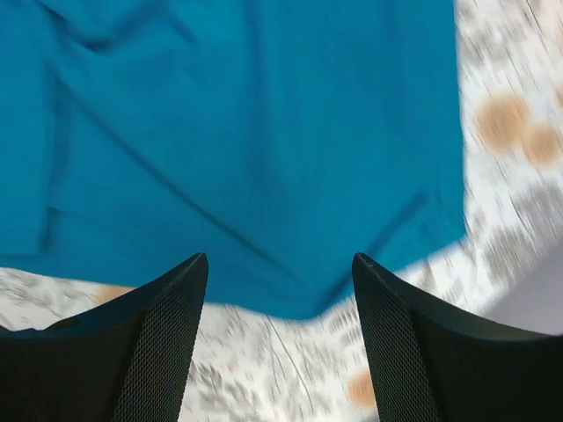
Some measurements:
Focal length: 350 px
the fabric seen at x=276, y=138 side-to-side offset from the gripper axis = 2 millimetres left.
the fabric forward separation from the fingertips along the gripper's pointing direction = 95 millimetres.
